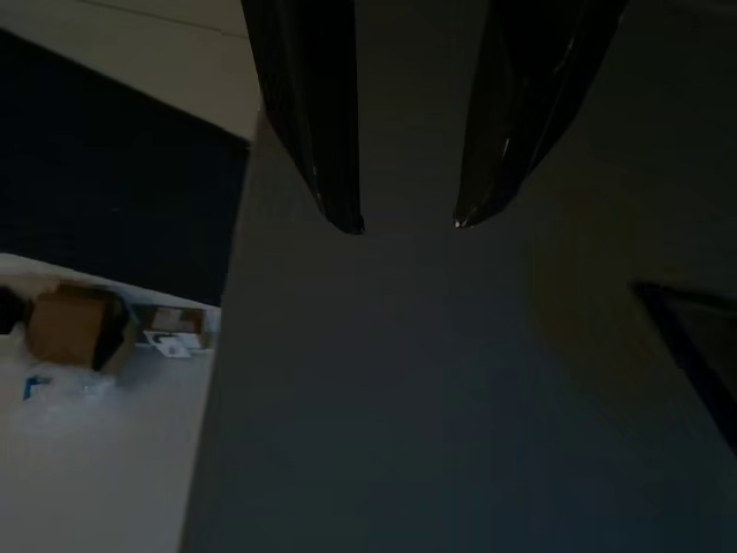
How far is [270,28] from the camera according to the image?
66mm

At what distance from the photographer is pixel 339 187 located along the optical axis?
0.294 ft

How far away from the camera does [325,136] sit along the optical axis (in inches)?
3.08

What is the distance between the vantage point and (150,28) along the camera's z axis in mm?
869

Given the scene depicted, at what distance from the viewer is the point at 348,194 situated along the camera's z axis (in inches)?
3.71

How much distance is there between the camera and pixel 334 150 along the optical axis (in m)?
0.081

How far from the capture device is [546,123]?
74mm

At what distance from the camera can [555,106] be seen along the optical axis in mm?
72

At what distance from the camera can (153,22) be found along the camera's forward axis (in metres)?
0.863
